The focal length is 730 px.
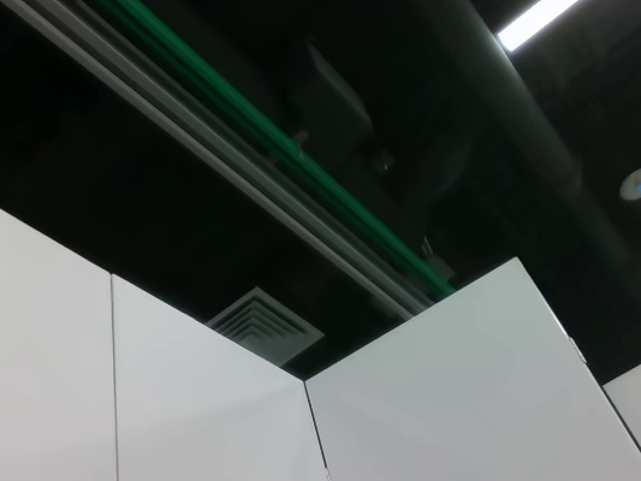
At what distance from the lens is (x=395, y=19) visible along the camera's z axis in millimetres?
2686

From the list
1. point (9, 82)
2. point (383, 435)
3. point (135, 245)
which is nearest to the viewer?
point (383, 435)

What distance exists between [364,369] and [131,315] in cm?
41.4

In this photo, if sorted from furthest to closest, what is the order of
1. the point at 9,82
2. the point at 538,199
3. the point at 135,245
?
the point at 538,199 > the point at 135,245 > the point at 9,82

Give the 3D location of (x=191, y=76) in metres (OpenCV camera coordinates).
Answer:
(-0.426, -0.545, 2.431)

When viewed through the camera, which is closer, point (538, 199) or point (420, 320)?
point (420, 320)

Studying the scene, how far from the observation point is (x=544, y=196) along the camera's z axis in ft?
12.43

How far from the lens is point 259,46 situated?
8.395ft

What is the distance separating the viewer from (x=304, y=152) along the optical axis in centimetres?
292.0

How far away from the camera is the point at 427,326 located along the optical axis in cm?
117.1

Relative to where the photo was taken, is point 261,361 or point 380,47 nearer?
point 261,361

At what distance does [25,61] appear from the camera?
2.22 m

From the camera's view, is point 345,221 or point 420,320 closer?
point 420,320

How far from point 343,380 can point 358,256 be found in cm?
202.6

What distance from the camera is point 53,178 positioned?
100.78 inches

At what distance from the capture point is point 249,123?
8.697ft

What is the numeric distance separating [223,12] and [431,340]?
5.398 feet

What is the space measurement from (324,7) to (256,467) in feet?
6.33

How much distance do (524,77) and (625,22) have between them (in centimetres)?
49.7

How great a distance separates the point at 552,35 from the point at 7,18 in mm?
2158

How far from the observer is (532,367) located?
3.364ft

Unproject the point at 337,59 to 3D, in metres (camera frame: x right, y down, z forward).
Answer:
(0.063, -0.675, 2.716)

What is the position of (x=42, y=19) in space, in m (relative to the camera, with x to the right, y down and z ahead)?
(-0.771, -0.614, 2.054)
